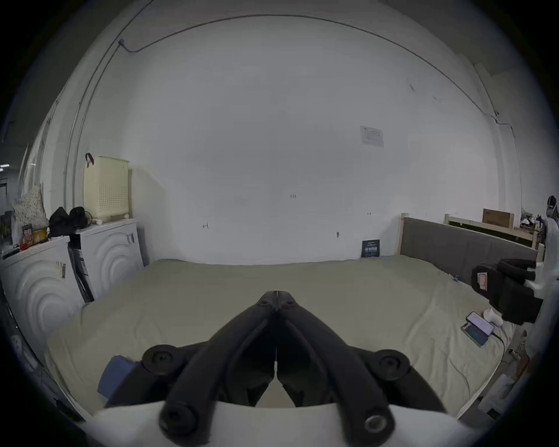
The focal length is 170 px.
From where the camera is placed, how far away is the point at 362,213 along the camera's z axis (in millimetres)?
1172

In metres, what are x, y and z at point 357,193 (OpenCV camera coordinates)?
(0.590, -0.232, 1.148)

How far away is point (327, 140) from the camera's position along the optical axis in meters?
1.083

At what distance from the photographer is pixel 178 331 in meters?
0.427

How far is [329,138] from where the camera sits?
1081mm

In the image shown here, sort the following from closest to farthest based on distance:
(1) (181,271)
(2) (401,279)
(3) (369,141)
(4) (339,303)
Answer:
(4) (339,303)
(2) (401,279)
(1) (181,271)
(3) (369,141)

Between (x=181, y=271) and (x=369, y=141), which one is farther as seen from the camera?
(x=369, y=141)

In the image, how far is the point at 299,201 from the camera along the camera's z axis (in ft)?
3.741

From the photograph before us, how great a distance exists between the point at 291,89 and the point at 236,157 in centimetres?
70.7

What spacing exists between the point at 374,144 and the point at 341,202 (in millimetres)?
575

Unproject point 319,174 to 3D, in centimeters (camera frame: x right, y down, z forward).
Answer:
(28.3, -35.5, 111.9)

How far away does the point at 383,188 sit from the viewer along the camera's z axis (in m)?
1.150

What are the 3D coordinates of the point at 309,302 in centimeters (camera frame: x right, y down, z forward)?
(12.6, 33.9, 66.0)

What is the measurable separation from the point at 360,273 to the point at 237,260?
848 millimetres

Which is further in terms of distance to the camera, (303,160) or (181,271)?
(303,160)

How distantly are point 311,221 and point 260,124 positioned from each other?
79.3 cm

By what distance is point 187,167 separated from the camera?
3.501 ft

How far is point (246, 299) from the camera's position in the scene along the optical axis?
0.684 metres

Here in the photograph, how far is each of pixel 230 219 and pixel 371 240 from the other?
111.0 cm

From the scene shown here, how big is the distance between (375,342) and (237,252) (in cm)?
101.5

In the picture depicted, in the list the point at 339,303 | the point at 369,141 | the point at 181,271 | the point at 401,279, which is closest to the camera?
the point at 339,303

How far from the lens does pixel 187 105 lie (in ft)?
3.227

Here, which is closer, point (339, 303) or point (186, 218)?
point (339, 303)
